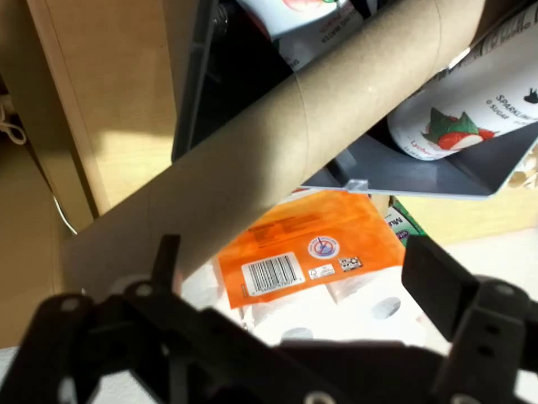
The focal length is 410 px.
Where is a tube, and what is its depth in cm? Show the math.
Pixel: (290, 129)
Edges: (246, 109), (301, 183)
Size in the image = sqrt((301 - 246)^2 + (183 - 109)^2) = 92 px
True size: about 4.4 cm
Depth = focal length * true size / size in the image = 410 * 4.4 / 92 = 19.6 cm
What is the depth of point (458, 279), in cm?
12.6
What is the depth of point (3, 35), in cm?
57.6
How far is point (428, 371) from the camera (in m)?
0.087
